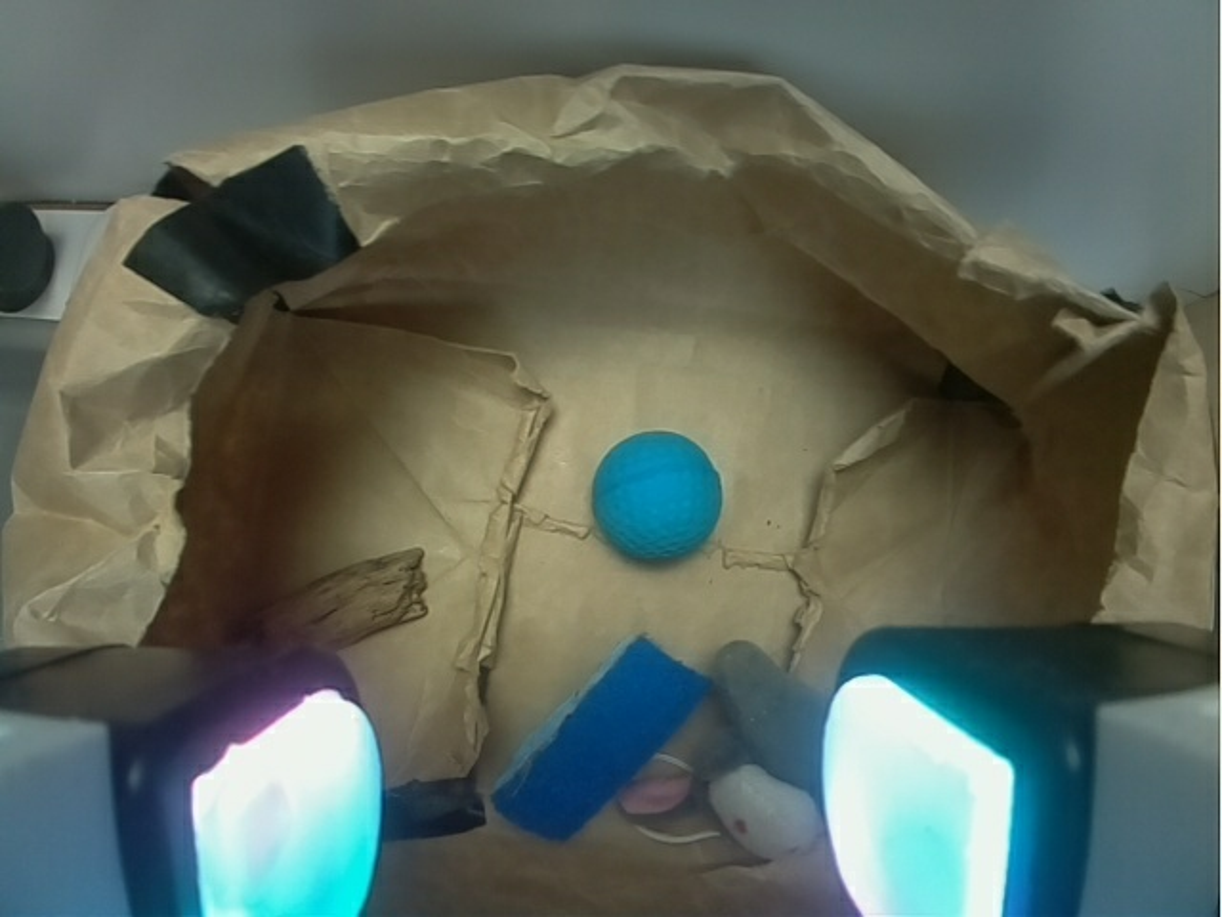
Q: Would the blue block make it through a 0.076 m-wide passage?
A: Yep.
Q: How long does the blue block measure from end to end?
A: 0.071 m.
Q: how far is the blue ball at column 659, row 497 from the blue block at column 602, row 738 in real life
A: 0.078 m.
Q: So how far away from us is the blue ball in this picture?
A: 0.193 m.
